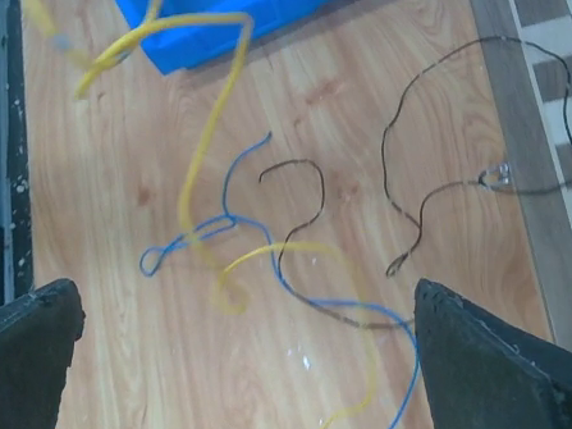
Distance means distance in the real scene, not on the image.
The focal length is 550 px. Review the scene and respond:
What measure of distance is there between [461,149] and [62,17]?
45.0cm

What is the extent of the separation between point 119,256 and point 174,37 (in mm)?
181

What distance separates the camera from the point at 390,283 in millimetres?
362

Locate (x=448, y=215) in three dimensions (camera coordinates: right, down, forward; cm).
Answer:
(10.7, 0.1, 36.8)

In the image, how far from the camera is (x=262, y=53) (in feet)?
1.558

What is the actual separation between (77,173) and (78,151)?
2.3 cm

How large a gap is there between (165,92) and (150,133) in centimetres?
4.2

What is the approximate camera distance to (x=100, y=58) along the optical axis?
0.520m

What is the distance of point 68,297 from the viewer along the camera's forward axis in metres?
0.139

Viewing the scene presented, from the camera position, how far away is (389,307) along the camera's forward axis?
0.356m

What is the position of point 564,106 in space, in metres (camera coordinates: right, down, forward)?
(0.169, -0.065, 0.340)

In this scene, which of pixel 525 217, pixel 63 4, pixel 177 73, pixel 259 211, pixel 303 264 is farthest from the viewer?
pixel 63 4

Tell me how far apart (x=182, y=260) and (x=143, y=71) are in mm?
202

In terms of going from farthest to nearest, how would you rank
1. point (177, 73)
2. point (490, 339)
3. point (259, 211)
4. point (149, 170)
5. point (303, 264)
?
point (177, 73), point (149, 170), point (259, 211), point (303, 264), point (490, 339)

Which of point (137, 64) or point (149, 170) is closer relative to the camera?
point (149, 170)

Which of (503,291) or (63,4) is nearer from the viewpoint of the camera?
(503,291)

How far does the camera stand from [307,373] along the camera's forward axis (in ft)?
1.168

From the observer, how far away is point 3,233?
0.496 metres

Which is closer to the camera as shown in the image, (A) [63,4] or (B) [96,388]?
(B) [96,388]

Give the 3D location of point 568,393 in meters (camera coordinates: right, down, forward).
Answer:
(0.038, 0.024, 0.074)

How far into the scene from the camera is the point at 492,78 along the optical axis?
14.58 inches

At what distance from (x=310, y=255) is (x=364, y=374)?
9.0 centimetres

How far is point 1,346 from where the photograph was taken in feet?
0.341
